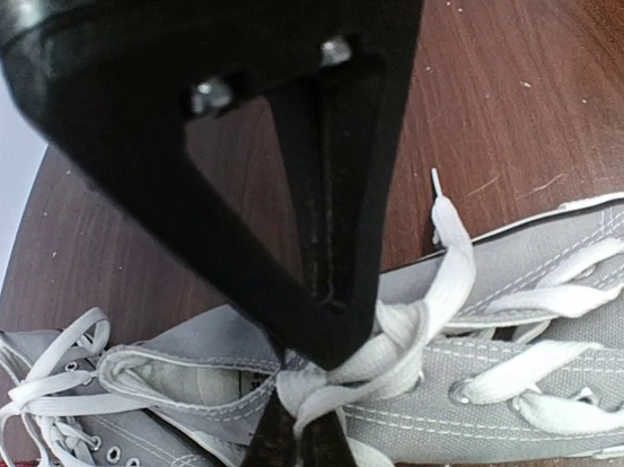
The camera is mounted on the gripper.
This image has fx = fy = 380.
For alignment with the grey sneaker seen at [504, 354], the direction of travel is right.
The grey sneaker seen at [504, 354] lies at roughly 0.078 m from the camera.
